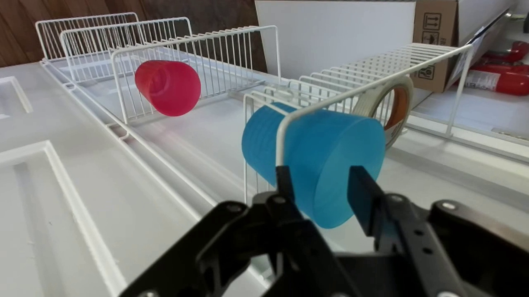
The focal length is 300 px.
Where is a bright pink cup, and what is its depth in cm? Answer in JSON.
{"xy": [166, 78], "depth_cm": 43.6}
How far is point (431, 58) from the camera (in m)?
0.288
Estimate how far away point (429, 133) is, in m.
0.416
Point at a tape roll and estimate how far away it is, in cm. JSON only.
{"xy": [395, 107], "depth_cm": 36.7}
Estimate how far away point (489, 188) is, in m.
0.314
